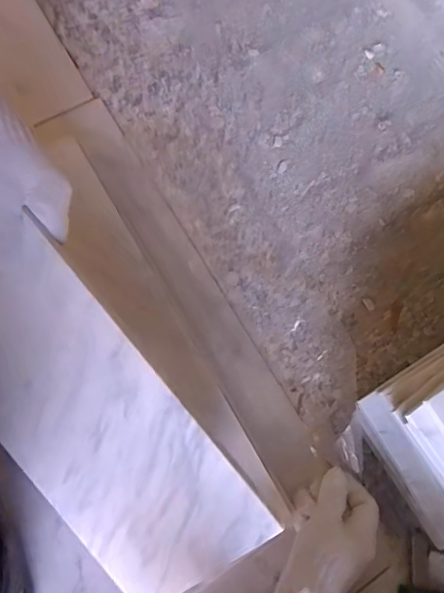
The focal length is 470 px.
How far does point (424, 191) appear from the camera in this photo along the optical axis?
0.57 meters

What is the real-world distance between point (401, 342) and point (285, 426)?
16.7 centimetres

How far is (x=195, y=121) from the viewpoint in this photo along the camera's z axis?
584mm

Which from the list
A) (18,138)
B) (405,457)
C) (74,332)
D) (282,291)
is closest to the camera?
(18,138)

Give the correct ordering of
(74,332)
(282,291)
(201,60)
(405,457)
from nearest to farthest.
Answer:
(74,332)
(405,457)
(282,291)
(201,60)

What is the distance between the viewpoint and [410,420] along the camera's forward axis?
384 mm

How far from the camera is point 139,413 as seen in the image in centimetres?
37.7

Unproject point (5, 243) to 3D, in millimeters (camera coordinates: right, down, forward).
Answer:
(-164, -42, 378)

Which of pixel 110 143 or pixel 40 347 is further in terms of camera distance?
pixel 110 143

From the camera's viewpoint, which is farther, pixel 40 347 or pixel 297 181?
pixel 297 181

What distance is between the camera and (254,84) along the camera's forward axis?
593 millimetres

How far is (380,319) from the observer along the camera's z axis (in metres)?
0.53

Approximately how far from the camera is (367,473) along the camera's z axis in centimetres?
50.9

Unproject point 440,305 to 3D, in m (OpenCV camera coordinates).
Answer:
(0.259, 0.009, 0.539)

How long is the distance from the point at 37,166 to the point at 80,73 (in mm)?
295

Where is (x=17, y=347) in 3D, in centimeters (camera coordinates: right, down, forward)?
(-16.2, 4.0, 40.1)

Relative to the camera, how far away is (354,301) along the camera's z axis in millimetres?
537

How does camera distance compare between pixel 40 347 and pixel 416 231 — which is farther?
pixel 416 231

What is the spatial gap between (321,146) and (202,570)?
1.531ft

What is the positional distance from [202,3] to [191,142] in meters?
0.20

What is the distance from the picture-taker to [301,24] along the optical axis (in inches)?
23.91

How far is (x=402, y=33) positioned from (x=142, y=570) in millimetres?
689

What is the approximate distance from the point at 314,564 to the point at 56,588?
9.92 inches
